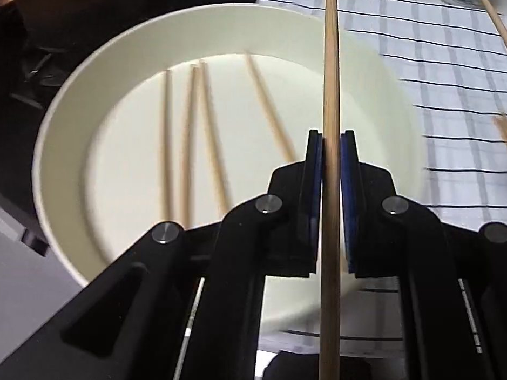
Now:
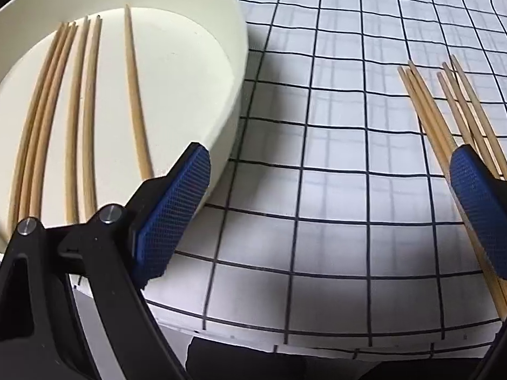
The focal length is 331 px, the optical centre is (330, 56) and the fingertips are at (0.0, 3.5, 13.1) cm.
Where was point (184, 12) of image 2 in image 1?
[306, 63]
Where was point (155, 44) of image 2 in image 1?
[289, 95]
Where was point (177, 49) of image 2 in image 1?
[313, 101]
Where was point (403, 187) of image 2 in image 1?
out of view
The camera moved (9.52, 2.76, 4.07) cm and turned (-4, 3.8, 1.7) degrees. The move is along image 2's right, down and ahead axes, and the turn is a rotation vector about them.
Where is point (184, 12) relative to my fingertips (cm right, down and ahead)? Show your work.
Match in image 1: (306, 63)
Lens distortion: too large to triangulate
Depth by eye: about 29.0 cm
Right of the camera: about -13.8 cm
Down from the camera: about -4.2 cm
Offset = (right, down, depth) - fingertips = (-13.8, -4.2, 29.0) - (0.0, 3.5, 13.1) = (-13.8, -7.7, 15.9) cm
Between the fingers? no
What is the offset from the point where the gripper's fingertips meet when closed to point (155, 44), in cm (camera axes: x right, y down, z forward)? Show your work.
Match in image 1: (289, 95)
Lens distortion: too large to triangulate
Depth by eye: about 26.4 cm
Right of the camera: about -15.5 cm
Down from the camera: about -1.1 cm
Offset = (right, down, depth) - fingertips = (-15.5, -1.1, 26.4) - (0.0, 3.5, 13.1) = (-15.5, -4.6, 13.3) cm
Between the fingers? no
